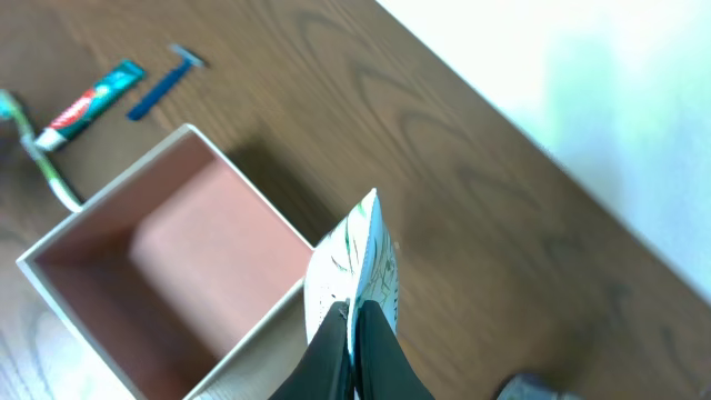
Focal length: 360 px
How far apart are the tube at <91, 105> and the spot at <373, 50> in real space, point to point? Measure in cm.
That's roughly 36.3 centimeters.
Can you tell how far the spot at <511, 292> is from the camera? Measure in cm.
Somewhere near 42.8 centimeters.
Give me the range from the camera to the spot at <63, 37>. Measure in cm.
Close to 47.1 centimeters.
I need to know: is the tube at <91, 105> over 20 centimeters from the camera? Write 1 for yes and 0 for no.
1
How far away does the spot at <497, 193> sit from the point where this was shot? Measure in cm.
45.9 centimeters from the camera.
Report the depth value at the spot at <373, 50>. Measure in cm.
About 50.0 centimeters.
Depth estimate for the spot at <550, 319>, please. Measure in cm.
I'd estimate 42.2 centimeters.
I'm wondering how far the spot at <511, 292> is from the spot at <30, 226>. Measure in cm.
I'd say 56.3 centimeters.
